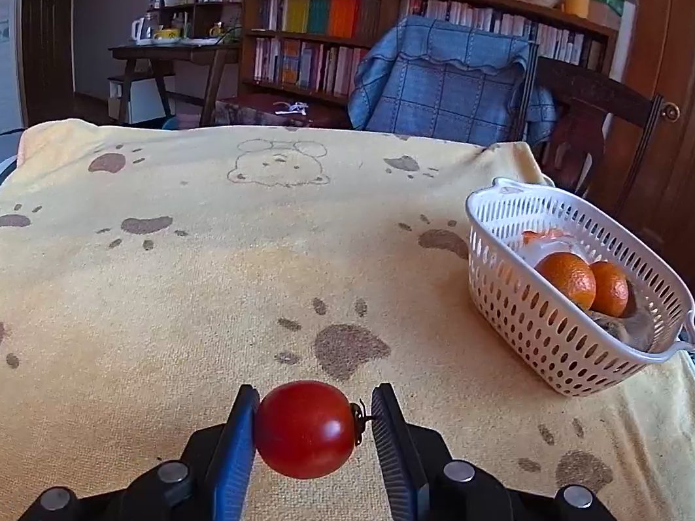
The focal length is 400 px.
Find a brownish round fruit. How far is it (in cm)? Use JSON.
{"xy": [564, 270], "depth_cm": 18.3}
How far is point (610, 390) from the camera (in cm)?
21.9
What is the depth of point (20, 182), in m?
0.34
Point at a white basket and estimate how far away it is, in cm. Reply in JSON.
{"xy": [553, 335], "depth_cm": 18.9}
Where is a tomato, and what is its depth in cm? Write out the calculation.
Location: (306, 426)
Opposite edges: (261, 402), (350, 455)
Apparent size = √((350 − 261)² + (455 − 402)²) = 104 px
Real size ≈ 2.9 cm
Depth = focal length × real size ÷ apparent size = 400 × 2.9 ÷ 104 = 11.2 cm
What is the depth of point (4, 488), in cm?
13.1
